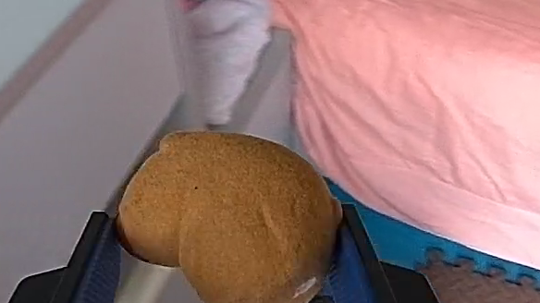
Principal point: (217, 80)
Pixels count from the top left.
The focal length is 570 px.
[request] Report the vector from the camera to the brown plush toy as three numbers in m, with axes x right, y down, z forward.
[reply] (0.002, 0.023, 0.103)
